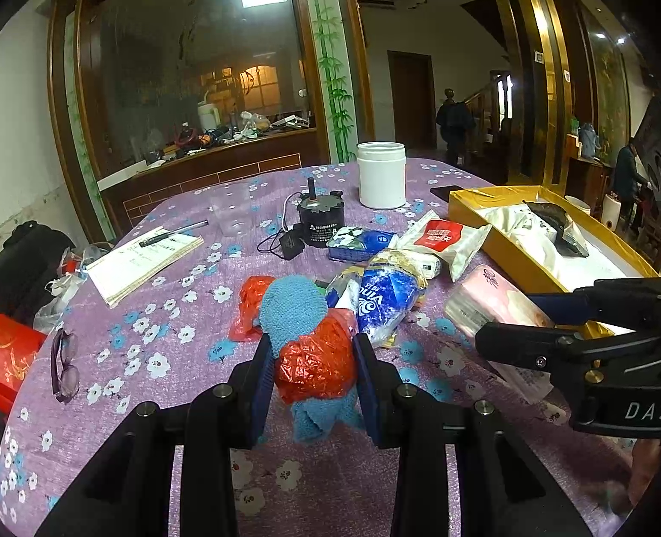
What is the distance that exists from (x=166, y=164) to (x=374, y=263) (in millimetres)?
1251

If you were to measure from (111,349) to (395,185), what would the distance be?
459 mm

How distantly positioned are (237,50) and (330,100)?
57.6 centimetres

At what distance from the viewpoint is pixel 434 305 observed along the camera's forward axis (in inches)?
9.21

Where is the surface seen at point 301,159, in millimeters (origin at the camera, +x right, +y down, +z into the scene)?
(-135, -528, 1195)

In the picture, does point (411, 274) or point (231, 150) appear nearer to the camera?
point (411, 274)

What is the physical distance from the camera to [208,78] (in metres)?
0.99

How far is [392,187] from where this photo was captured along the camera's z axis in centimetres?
41.1

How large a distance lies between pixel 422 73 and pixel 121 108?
194.04 inches

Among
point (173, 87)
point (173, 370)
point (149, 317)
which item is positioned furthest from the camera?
point (173, 87)

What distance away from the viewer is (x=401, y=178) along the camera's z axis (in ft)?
1.34

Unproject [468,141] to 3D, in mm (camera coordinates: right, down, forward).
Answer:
(1785, -1608, 2756)

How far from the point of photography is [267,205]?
1.593 ft

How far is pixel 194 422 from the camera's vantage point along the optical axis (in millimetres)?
58

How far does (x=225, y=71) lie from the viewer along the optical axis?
3.264 feet

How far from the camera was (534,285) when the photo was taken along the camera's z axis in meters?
0.20

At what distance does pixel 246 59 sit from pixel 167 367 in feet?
4.69

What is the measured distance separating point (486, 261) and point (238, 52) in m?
1.44

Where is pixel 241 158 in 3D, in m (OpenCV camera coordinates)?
(-0.407, -0.511, 1.100)

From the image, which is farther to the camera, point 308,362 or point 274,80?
point 274,80

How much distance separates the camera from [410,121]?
167.79 inches

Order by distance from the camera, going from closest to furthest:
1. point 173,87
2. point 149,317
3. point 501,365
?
1. point 501,365
2. point 149,317
3. point 173,87
